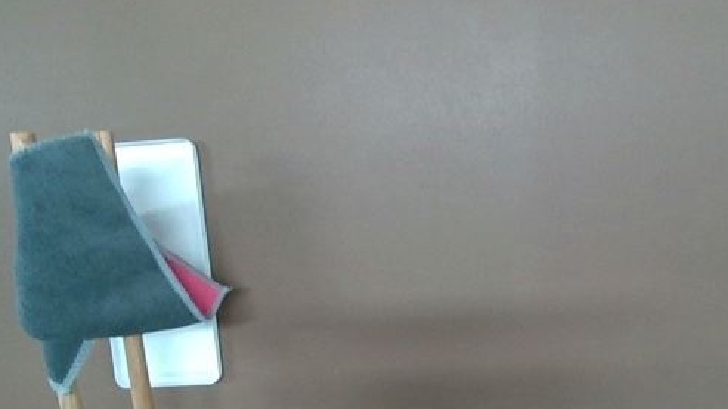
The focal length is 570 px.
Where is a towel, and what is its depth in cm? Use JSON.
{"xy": [96, 279], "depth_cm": 43.4}
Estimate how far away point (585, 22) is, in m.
0.521
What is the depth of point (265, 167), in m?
0.547
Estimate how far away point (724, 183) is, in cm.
53.4
